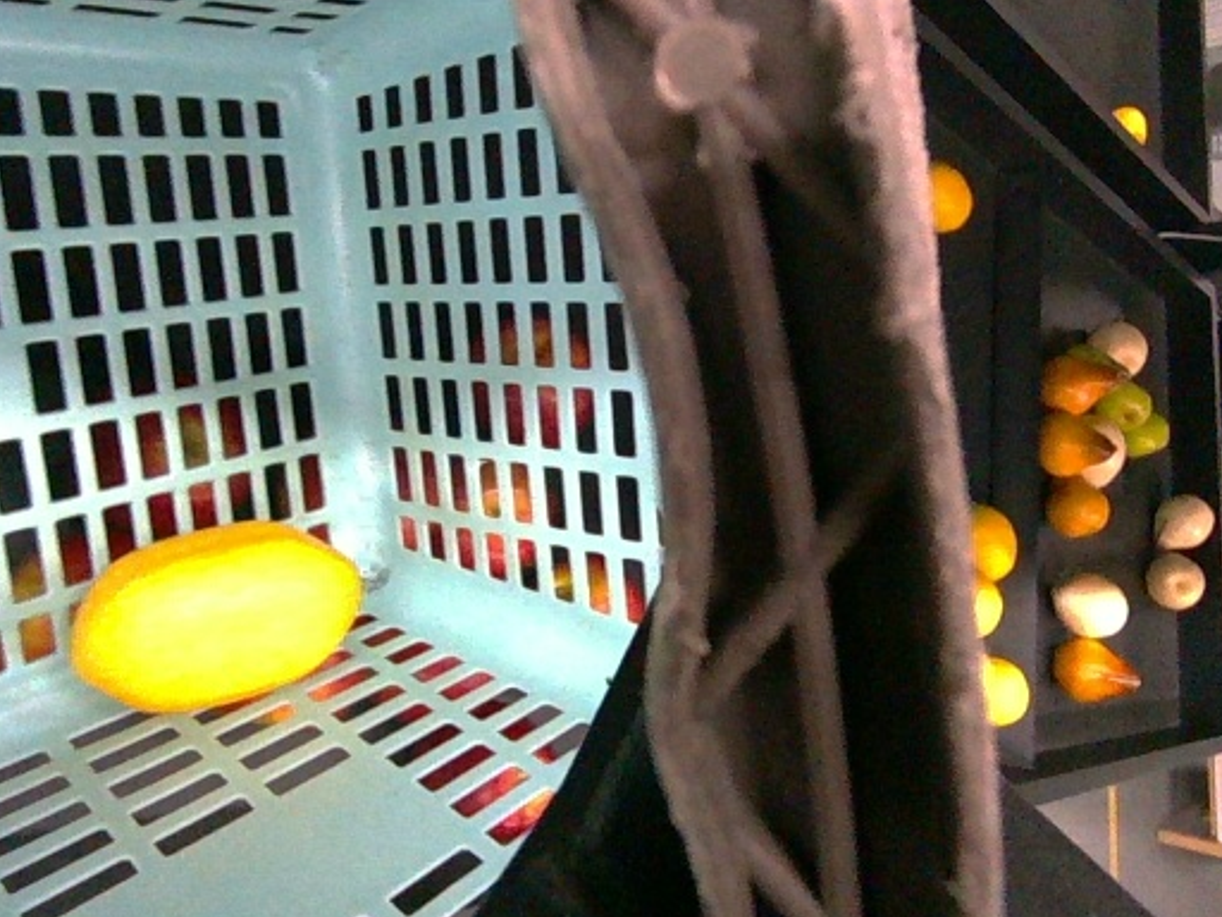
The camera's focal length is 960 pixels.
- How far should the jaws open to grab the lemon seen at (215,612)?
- Somewhere near 5.3 cm.
